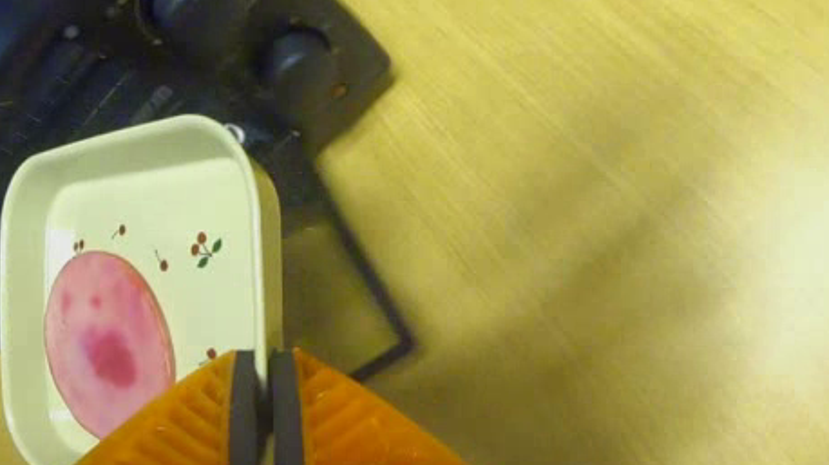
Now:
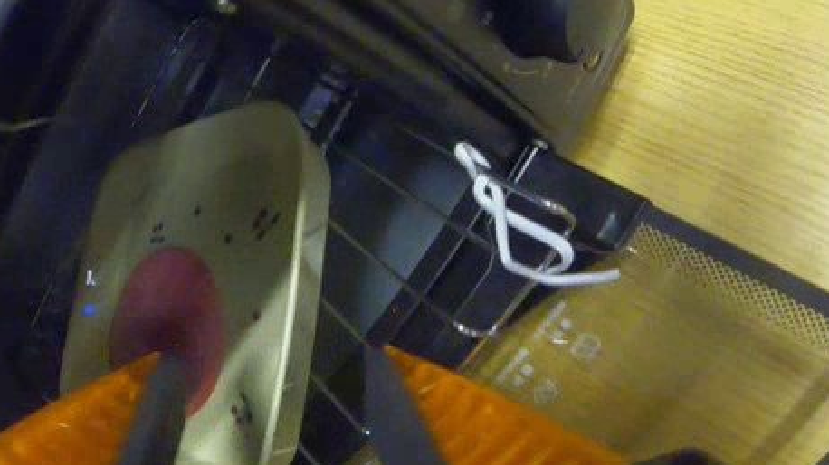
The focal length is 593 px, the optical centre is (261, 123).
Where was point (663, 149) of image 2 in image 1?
[372, 147]
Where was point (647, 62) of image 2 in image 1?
[393, 89]
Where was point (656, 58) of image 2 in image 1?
[399, 89]
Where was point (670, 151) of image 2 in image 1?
[375, 150]
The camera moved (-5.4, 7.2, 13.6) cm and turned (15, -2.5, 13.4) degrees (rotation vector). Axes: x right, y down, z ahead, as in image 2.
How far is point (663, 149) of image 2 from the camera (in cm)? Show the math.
In image 1: (372, 147)
Lens distortion: too large to triangulate
Estimated depth ~ 17.4 cm
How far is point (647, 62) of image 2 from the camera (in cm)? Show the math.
In image 1: (393, 89)
Lens distortion: too large to triangulate
Estimated depth ~ 19.0 cm
